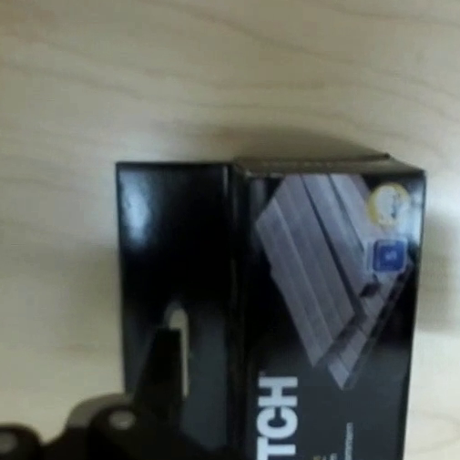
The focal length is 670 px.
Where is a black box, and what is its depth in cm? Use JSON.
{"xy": [271, 243], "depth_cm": 14.7}
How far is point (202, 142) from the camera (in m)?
0.173
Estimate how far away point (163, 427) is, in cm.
11.4
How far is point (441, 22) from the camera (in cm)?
16.9
